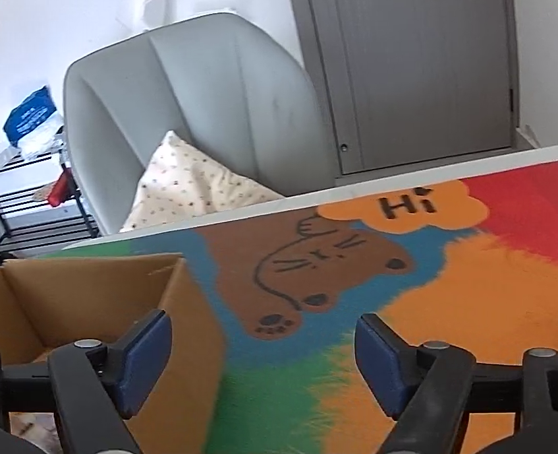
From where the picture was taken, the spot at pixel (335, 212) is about 486 mm away.
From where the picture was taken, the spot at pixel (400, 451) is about 61 mm away.
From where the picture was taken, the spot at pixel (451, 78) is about 1829 mm away.
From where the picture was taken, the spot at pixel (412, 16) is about 1699 mm away.
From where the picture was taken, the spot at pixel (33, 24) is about 1714 mm away.
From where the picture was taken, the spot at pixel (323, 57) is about 1793 mm away.
